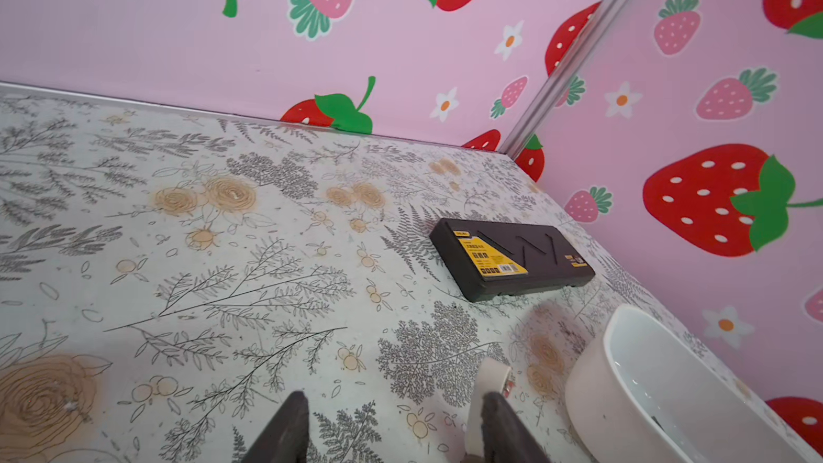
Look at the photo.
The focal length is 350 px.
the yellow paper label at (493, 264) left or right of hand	right
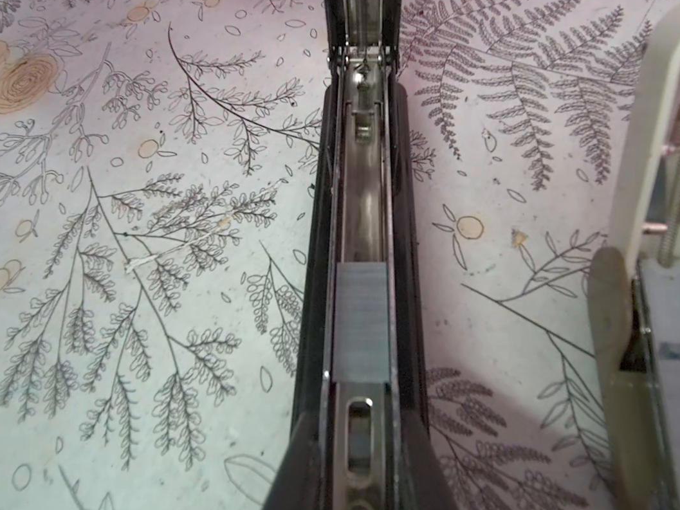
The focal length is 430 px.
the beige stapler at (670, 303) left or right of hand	right
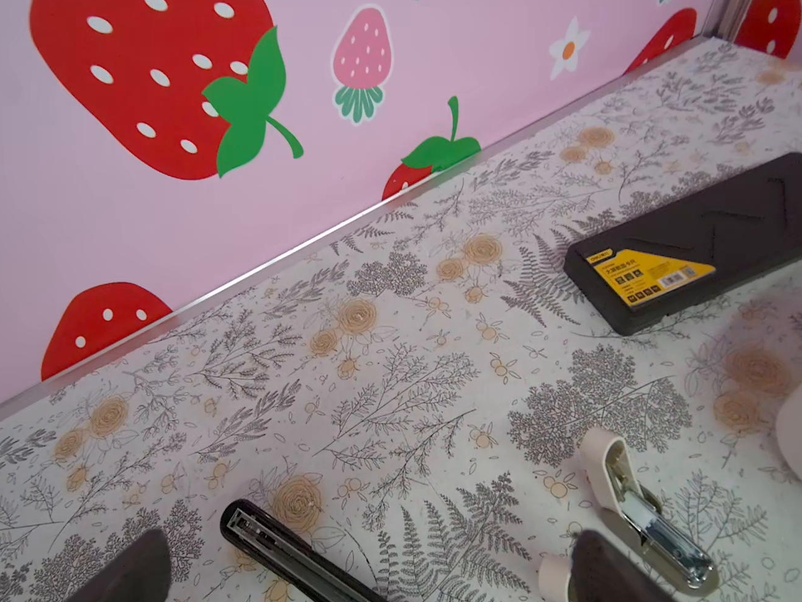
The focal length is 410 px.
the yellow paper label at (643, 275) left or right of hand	right
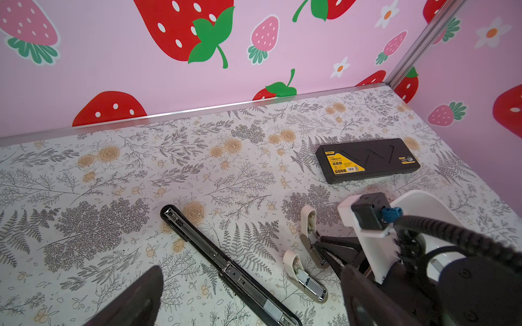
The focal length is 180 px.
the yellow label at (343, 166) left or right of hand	right
